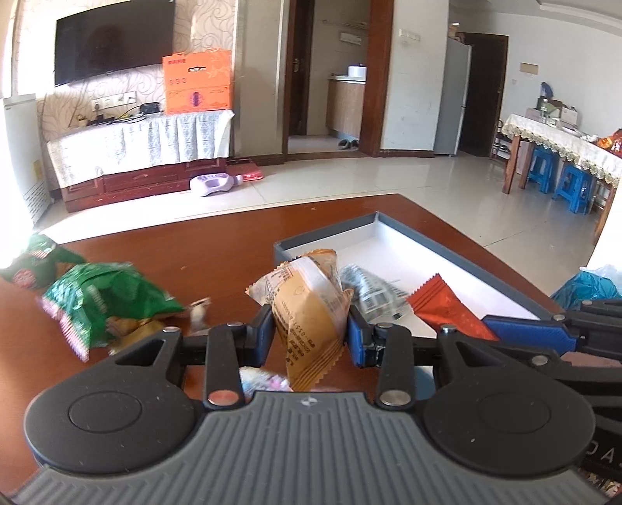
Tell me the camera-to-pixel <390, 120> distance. I'd estimate 2.64 metres.
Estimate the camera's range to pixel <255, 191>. The camera is 1.77 metres from pixel <255, 191>.
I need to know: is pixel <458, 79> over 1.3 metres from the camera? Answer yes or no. yes
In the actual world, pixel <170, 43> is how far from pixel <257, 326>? Roughly 2.16 metres in a straight line.
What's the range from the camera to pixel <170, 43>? That's 1.47 metres.
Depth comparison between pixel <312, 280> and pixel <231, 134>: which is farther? Pixel <231, 134> is further.
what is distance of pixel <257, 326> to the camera I'd estimate 0.11 metres.
